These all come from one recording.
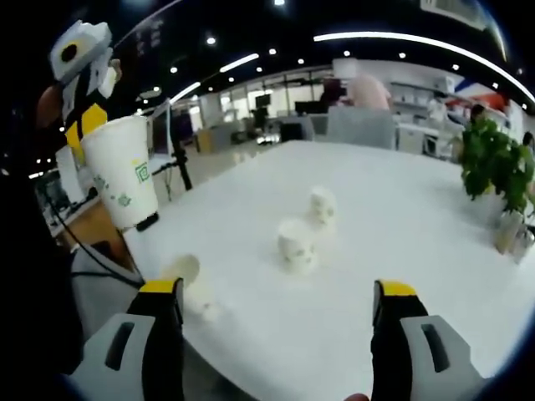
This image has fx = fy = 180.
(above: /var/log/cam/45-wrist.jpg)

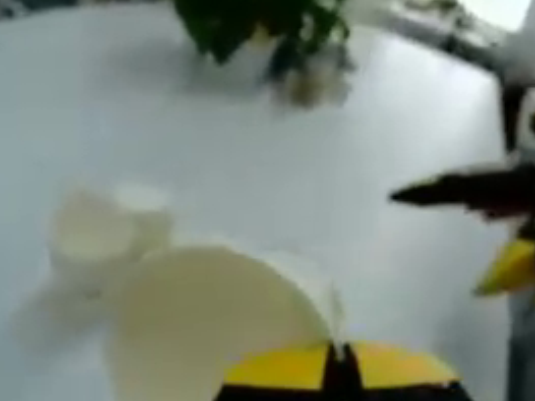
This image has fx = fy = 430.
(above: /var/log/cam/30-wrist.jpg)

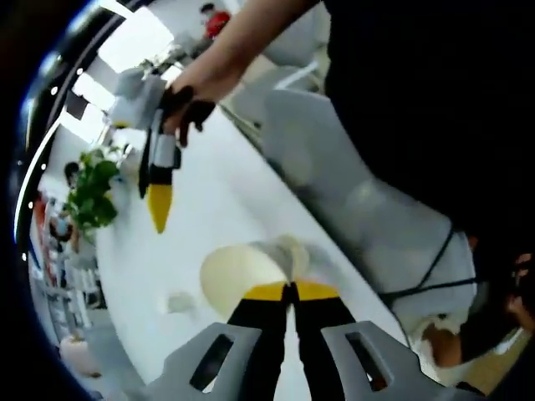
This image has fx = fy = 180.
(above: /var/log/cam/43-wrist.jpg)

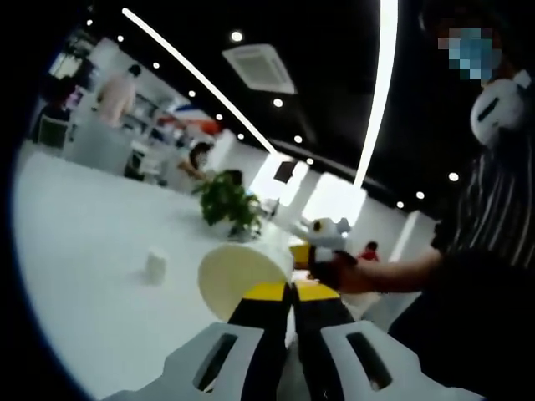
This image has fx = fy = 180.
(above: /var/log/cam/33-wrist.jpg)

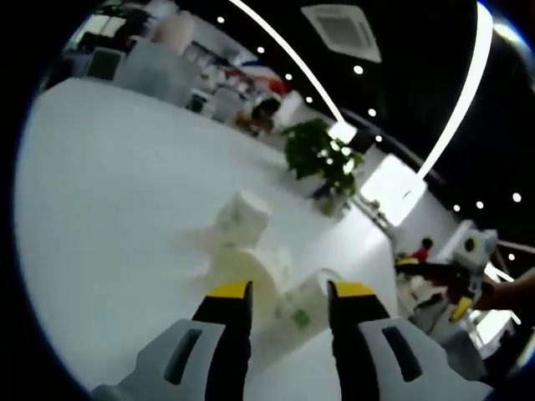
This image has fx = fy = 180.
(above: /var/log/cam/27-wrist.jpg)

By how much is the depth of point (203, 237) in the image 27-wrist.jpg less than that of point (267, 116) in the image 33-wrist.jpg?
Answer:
4076 mm.
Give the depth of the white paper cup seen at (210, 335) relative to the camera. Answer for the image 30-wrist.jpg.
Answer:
127 mm.
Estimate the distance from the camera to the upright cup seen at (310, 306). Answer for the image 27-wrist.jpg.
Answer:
137 mm.
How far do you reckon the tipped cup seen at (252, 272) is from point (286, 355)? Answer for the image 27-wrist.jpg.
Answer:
111 mm.
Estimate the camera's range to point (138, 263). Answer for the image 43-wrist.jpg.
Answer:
431 mm.
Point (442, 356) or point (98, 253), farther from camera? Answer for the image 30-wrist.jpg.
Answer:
Point (442, 356).
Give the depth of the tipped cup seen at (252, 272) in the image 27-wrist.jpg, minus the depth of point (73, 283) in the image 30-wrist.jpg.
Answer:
-153 mm.
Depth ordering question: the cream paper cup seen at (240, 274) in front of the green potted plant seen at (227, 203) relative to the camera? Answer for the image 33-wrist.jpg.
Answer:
Yes.
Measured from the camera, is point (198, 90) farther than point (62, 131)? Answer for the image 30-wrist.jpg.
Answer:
Yes.
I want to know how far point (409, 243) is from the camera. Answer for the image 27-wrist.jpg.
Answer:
4112 mm.
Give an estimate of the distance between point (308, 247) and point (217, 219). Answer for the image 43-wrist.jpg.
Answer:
208 mm.
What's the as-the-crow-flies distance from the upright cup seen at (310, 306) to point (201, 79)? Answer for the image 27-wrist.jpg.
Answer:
4570 mm.
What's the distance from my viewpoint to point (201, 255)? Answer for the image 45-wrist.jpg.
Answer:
353 mm.
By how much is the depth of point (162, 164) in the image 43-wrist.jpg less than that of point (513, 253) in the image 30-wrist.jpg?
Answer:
102 mm.
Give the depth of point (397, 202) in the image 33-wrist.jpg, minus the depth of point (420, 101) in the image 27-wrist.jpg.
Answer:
2774 mm.
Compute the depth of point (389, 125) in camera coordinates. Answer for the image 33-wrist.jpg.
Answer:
2310 mm.
